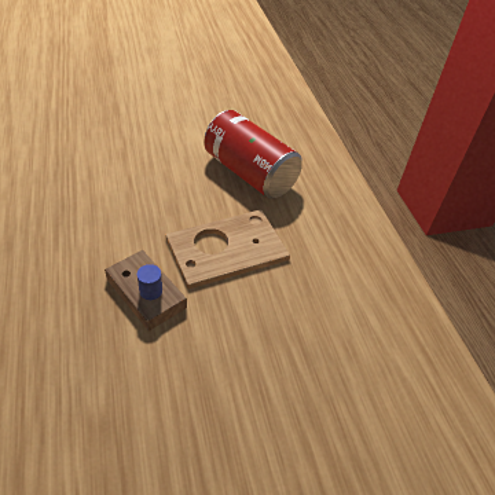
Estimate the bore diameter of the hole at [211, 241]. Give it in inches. 1.6
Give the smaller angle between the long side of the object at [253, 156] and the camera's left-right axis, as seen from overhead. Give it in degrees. 47
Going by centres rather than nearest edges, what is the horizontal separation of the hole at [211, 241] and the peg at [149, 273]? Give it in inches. 4.0
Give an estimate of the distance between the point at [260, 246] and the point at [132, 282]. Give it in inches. 5.9
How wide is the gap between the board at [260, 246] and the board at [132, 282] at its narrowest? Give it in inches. 0.6
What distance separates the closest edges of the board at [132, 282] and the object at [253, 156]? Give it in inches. 6.5
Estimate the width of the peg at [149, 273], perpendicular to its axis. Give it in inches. 0.9
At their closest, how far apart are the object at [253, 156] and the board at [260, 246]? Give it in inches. 0.7
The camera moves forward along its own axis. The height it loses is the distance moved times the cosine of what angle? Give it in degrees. 42
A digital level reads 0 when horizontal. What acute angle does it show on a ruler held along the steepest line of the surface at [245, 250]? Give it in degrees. 1
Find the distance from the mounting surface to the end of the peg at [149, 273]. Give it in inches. 1.1
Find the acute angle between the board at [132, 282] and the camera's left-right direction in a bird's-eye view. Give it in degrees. 50
